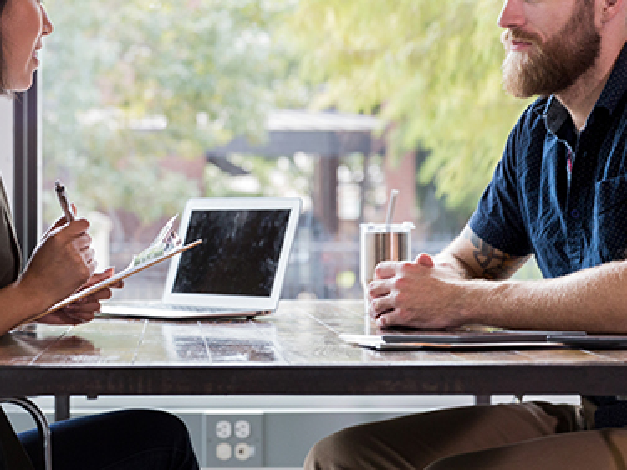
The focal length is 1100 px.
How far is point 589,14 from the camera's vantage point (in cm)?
195

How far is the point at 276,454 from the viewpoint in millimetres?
2696

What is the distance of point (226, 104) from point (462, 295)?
4.65ft

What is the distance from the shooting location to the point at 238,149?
2906mm

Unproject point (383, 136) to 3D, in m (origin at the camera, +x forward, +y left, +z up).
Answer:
(2.95, -0.18, 0.26)

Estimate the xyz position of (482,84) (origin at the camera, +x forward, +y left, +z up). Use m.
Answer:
(2.92, -0.43, 0.39)

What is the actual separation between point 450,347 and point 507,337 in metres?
0.09

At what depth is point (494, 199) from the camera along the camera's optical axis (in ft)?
7.21

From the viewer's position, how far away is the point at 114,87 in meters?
2.84

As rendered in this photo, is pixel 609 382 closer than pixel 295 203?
Yes

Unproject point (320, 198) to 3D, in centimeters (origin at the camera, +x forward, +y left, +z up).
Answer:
(294, -2, 10)

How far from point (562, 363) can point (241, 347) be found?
397 mm

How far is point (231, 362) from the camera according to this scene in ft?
4.06

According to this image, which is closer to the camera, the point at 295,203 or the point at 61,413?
the point at 295,203

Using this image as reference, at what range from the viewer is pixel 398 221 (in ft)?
9.71

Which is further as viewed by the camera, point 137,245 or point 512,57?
point 137,245

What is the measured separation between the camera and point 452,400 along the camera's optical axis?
2922 mm

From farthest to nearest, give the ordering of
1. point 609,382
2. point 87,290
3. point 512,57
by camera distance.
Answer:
point 512,57, point 87,290, point 609,382

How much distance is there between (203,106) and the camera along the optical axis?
2884mm

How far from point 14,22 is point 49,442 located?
2.08 ft

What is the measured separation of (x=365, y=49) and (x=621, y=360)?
1735 millimetres

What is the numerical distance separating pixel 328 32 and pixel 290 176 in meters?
0.39

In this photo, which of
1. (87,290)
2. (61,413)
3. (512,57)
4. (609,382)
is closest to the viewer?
(609,382)
